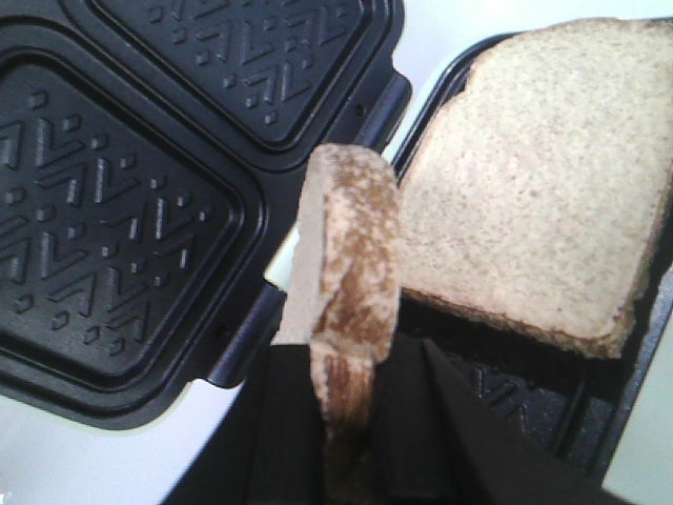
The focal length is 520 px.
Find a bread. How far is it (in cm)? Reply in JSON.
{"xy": [342, 302], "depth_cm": 10.4}
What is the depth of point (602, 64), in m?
0.198
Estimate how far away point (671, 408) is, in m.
0.142
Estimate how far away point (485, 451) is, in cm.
8.7
